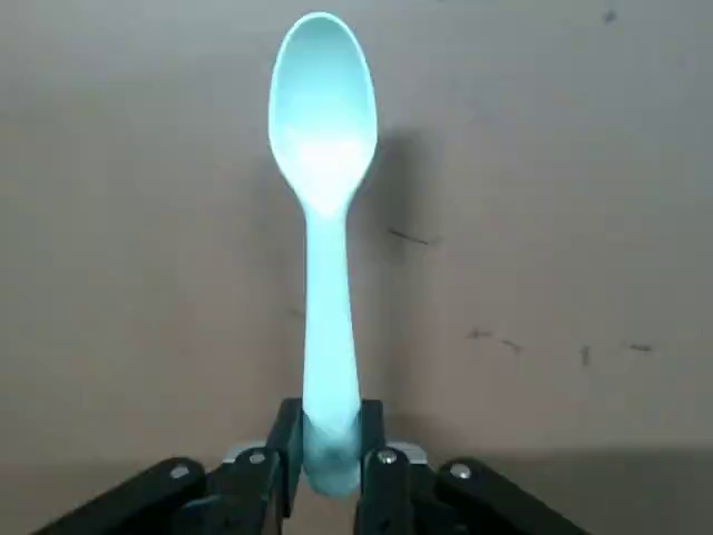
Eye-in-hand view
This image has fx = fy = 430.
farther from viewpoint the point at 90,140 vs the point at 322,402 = The point at 90,140.
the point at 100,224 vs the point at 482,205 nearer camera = The point at 482,205.
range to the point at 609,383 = 16.6 cm.
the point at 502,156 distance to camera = 15.6 cm.
